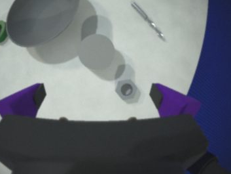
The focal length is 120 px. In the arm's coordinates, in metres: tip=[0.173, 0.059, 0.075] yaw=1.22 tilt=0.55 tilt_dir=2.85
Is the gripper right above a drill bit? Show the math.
Drill bit: at (144, 17)
Where the gripper would land: (100, 86)
Error right in the image ≈ 0.088 m
Error up in the image ≈ 0.131 m
Image right, in the arm's axes = (cos(yaw), sin(yaw)) = (cos(1.22), sin(1.22)) = (0.344, 0.939)
Image up, in the arm's axes = (-sin(yaw), cos(yaw)) = (-0.939, 0.344)
Move = error right × image right + error up × image up = 0.088 × (0.344, 0.939) + 0.131 × (-0.939, 0.344) = (-0.093, 0.128) m
Goal = tip + move = (0.173, 0.059) + (-0.093, 0.128) = (0.080, 0.187) m
Length of the move = √((-0.093)² + 0.128²) = 0.158 m
Lined up (within 0.02 m)? 0.158 ≥ 0.02, so no
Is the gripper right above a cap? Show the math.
Cap: at (96, 52)
Where the gripper would land: (100, 86)
Error right in the image ≈ -0.005 m
Error up in the image ≈ 0.051 m
Image right, in the arm's axes = (cos(yaw), sin(yaw)) = (cos(1.22), sin(1.22)) = (0.344, 0.939)
Image up, in the arm's axes = (-sin(yaw), cos(yaw)) = (-0.939, 0.344)
Move = error right × image right + error up × image up = -0.005 × (0.344, 0.939) + 0.051 × (-0.939, 0.344) = (-0.050, 0.013) m
Goal = tip + move = (0.173, 0.059) + (-0.050, 0.013) = (0.123, 0.072) m
Length of the move = √((-0.050)² + 0.013²) = 0.052 m
Lined up (within 0.02 m)? 0.052 ≥ 0.02, so no
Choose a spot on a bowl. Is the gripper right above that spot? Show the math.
Bowl: at (42, 12)
Where the gripper would land: (100, 86)
Error right in the image ≈ -0.125 m
Error up in the image ≈ 0.155 m
Image right, in the arm's axes = (cos(yaw), sin(yaw)) = (cos(1.22), sin(1.22)) = (0.344, 0.939)
Image up, in the arm's axes = (-sin(yaw), cos(yaw)) = (-0.939, 0.344)
Move = error right × image right + error up × image up = -0.125 × (0.344, 0.939) + 0.155 × (-0.939, 0.344) = (-0.189, -0.064) m
Goal = tip + move = (0.173, 0.059) + (-0.189, -0.064) = (-0.016, -0.005) m
Length of the move = √((-0.189)² + (-0.064)²) = 0.200 m
Lined up (within 0.02 m)? 0.200 ≥ 0.02, so no
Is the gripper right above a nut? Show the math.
Nut: at (132, 89)
Where the gripper would land: (100, 86)
Error right in the image ≈ 0.055 m
Error up in the image ≈ -0.007 m
Image right, in the arm's axes = (cos(yaw), sin(yaw)) = (cos(1.22), sin(1.22)) = (0.344, 0.939)
Image up, in the arm's axes = (-sin(yaw), cos(yaw)) = (-0.939, 0.344)
Move = error right × image right + error up × image up = 0.055 × (0.344, 0.939) + (-0.007) × (-0.939, 0.344) = (0.025, 0.049) m
Goal = tip + move = (0.173, 0.059) + (0.025, 0.049) = (0.198, 0.108) m
Length of the move = √(0.025² + 0.049²) = 0.055 m
Lined up (within 0.02 m)? 0.055 ≥ 0.02, so no
